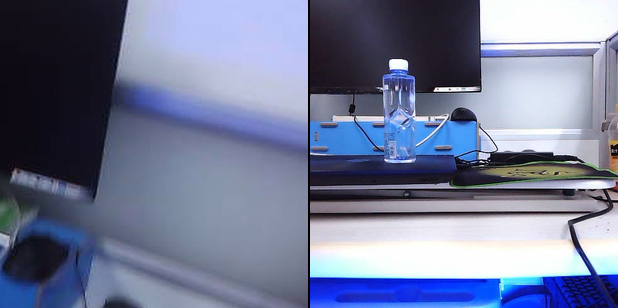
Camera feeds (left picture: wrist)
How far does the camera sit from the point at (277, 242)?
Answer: It's 35.0 in away.
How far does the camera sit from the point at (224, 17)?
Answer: It's 32.4 in away.
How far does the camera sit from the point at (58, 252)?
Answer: It's 33.2 in away.
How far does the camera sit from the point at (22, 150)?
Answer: It's 33.6 in away.
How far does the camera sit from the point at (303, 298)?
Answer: It's 35.5 in away.
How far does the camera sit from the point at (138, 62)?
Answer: It's 34.3 in away.
